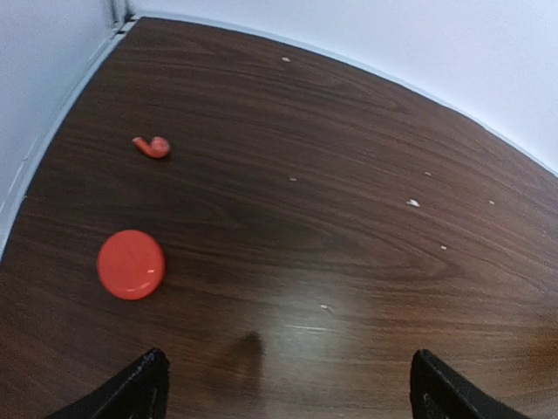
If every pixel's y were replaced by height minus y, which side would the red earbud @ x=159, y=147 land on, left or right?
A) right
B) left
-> B) left
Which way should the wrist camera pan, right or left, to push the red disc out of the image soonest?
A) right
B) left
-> A) right
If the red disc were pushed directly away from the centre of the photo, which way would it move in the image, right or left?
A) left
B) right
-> A) left
